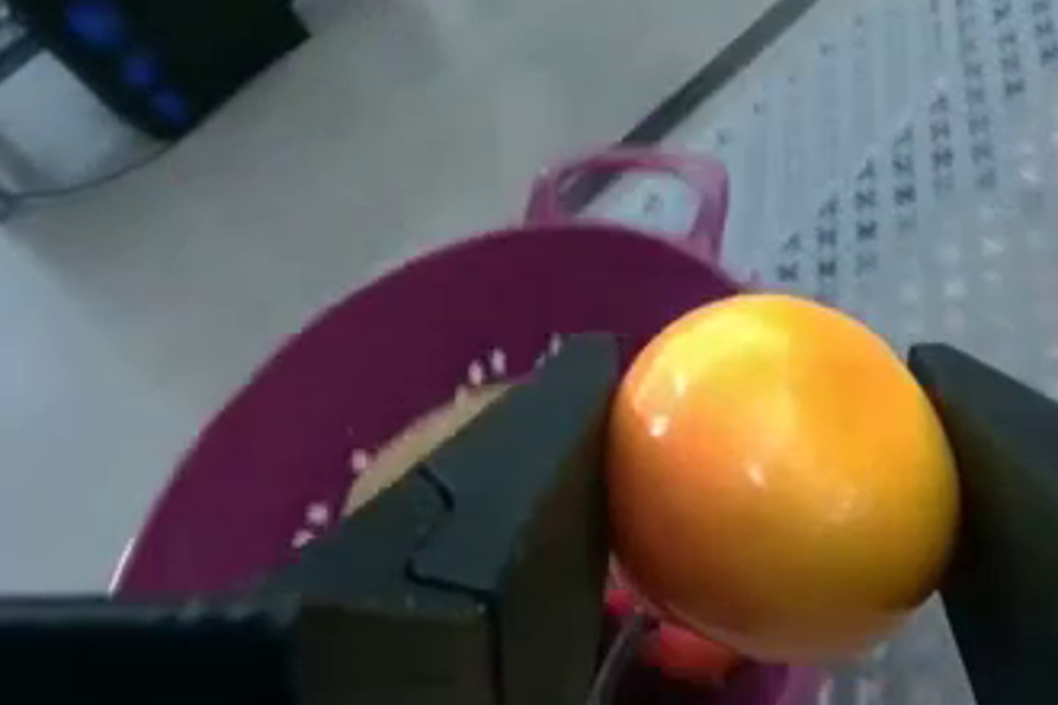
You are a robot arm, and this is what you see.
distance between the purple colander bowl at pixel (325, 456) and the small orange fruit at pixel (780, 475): 19 centimetres
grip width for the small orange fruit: 3 centimetres
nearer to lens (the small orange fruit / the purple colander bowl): the small orange fruit
